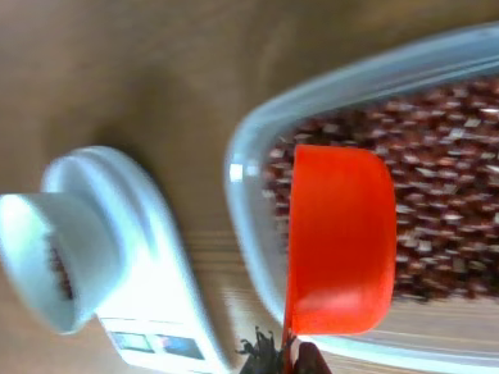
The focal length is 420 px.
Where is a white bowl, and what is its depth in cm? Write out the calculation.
Pixel: (44, 220)
Endpoints: (23, 194), (93, 312)
Size in the image = sqrt((93 - 23)**2 + (312 - 194)**2) = 137 px
Real size ~ 10.1 cm
Distance = focal length * real size / size in the image = 420 * 10.1 / 137 = 31.0 cm
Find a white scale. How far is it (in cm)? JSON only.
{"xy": [152, 317], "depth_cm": 37.1}
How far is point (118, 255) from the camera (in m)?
0.329
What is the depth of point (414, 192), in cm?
17.8
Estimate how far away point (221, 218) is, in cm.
31.4
